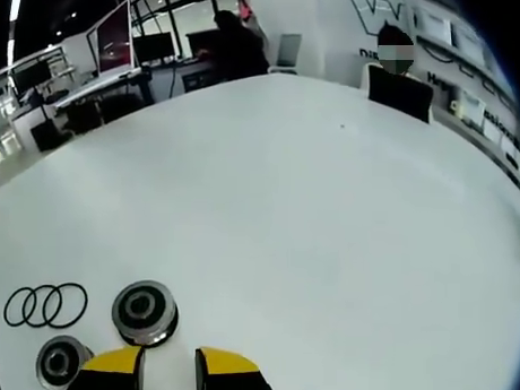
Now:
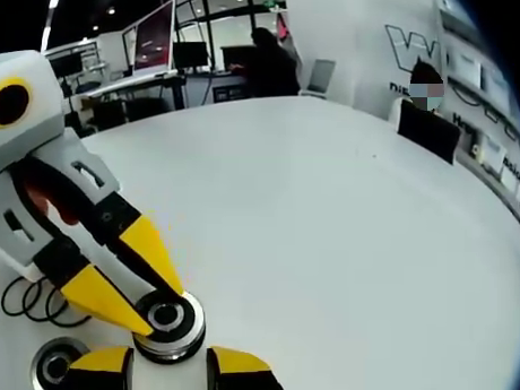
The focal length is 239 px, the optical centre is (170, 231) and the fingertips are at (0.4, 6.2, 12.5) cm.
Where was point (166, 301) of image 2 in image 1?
[140, 291]
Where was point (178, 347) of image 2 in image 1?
[153, 333]
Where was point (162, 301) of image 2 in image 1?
[137, 292]
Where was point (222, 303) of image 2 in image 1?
[195, 293]
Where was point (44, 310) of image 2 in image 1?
[42, 316]
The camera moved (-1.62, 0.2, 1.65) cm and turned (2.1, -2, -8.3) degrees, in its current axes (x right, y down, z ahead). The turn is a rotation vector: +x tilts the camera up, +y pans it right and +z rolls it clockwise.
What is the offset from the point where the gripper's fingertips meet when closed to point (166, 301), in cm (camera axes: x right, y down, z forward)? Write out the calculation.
Same point in image 1: (140, 291)
Lens distortion: small
Corrected for the turn = (140, 291) rotated by (-2.1, 2, 8.3) degrees = (139, 296)
Parallax in x = 139 - 166 = -27 px
Pixels from centre = 139 - 170 = -31 px
Depth = (focal length × move right - pixels from centre × move ahead) / parallax = (239 × (-1.62) - (-31) × 1.65) / (-27) = (-387.18 - (-51.15)) / (-27) = -336.03 / (-27) = 12.4 cm
Right of the camera = (x - centre x) × depth / focal length = (166 - 170) × 12.4 / 239 = -0.2 cm
Down from the camera = (y - centre y) × depth / focal length = (301 - 231) × 12.4 / 239 = 3.6 cm
From the fingertips = (right, down, depth) - fingertips = (-0.2, 3.6, 12.4) - (0.4, 6.2, 12.5) = (-0.6, -2.6, -0.1) cm
Would closing now pinch that exact spot? no
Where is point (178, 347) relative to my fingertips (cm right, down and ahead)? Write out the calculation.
Same point in image 1: (153, 333)
Lens distortion: too large to triangulate
Estimated depth ≈ 11.1 cm
Right of the camera ≈ 0.4 cm
Down from the camera ≈ 5.9 cm
From the fingertips = (right, down, depth) - fingertips = (0.4, 5.9, 11.1) - (0.4, 6.2, 12.5) = (0.0, -0.3, -1.4) cm
Would closing now pinch that exact spot? yes
